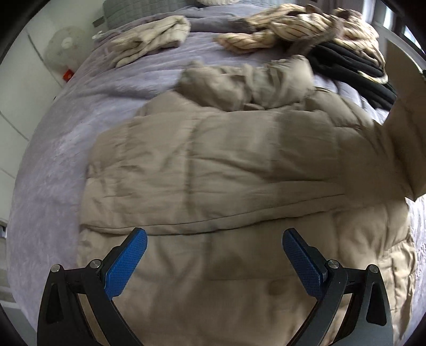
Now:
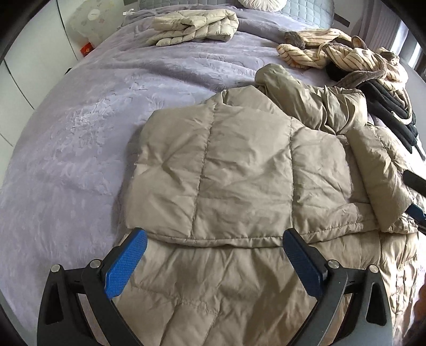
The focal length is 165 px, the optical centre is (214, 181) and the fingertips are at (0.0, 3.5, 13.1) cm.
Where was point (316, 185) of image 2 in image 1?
[211, 170]
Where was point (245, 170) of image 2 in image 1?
[144, 170]
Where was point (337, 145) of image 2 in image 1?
[252, 121]
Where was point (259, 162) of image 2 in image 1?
[157, 160]
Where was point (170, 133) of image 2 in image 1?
[102, 152]
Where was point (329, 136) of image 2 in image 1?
[244, 114]
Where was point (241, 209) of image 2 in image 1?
[138, 202]
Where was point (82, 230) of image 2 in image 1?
[64, 233]
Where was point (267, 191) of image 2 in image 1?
[158, 184]
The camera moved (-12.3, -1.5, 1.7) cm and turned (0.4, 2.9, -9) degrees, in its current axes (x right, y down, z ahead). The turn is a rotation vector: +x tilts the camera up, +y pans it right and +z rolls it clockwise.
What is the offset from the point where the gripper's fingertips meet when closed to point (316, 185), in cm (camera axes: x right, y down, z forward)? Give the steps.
Same point in image 1: (211, 170)
Lens distortion: too large to triangulate
Depth ≈ 15.5 cm
Right of the camera ≈ 11.1 cm
Down from the camera ≈ 0.4 cm
Offset = (right, down, depth) − fingertips = (11.1, 0.4, 15.5) − (0.0, 3.5, 13.1) = (11.1, -3.1, 2.4) cm
Between the fingers? no
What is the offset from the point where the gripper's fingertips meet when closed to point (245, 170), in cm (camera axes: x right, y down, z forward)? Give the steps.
Same point in image 1: (144, 170)
Lens distortion: small
With the camera's turn undone = (144, 170) rotated by (-0.4, -2.9, 9) degrees = (137, 159)
Parallax in x = 137 − 245 = -108 px
Pixels from centre = 137 − 214 = -77 px
Depth = (focal length × move right − pixels from centre × move ahead) / parallax = (165 × (-12.3) − (-77) × 1.7) / (-108) = (-2029.5 − (-130.9)) / (-108) = -1898.6 / (-108) = 17.6 cm
Right of the camera = (x − centre x) × depth / focal length = (245 − 214) × 17.6 / 165 = 3.3 cm
Down from the camera = (y − centre y) × depth / focal length = (170 − 181) × 17.6 / 165 = -1.2 cm
Offset = (right, down, depth) − fingertips = (3.3, -1.2, 17.6) − (0.0, 3.5, 13.1) = (3.3, -4.7, 4.5) cm
Between the fingers? no
